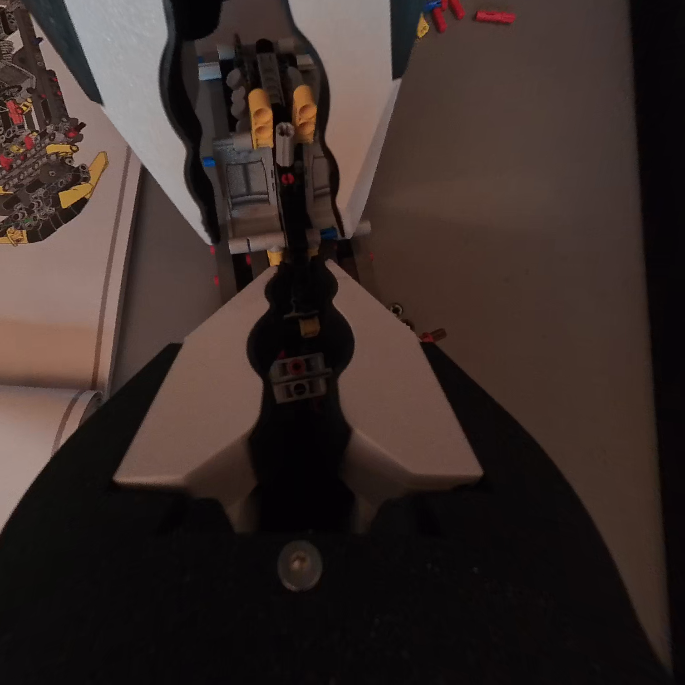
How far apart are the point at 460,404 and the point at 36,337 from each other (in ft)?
0.570

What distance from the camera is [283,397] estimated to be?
0.147 m

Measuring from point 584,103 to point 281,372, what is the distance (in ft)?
0.774

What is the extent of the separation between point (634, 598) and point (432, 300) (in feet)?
0.479

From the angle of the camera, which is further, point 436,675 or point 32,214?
point 32,214

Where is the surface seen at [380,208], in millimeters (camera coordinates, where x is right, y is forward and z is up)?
(18, 188, 71)

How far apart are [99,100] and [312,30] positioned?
64 millimetres

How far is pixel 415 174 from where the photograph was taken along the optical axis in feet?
0.637

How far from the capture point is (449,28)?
21.4cm

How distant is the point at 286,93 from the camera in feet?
0.473

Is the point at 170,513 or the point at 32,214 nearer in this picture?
the point at 170,513

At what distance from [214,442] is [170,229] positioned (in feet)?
0.454

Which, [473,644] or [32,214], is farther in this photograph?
[32,214]

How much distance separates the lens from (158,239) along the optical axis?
0.167 meters

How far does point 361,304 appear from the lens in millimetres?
109

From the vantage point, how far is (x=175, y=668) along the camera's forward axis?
43mm

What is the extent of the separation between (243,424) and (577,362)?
0.174 meters

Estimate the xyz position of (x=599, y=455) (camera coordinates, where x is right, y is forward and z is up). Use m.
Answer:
(0.113, 0.183, -0.049)

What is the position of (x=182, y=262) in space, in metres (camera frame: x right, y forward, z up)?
(-0.079, 0.167, 0.039)

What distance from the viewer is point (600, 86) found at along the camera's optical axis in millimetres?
222

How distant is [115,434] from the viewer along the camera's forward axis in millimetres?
69
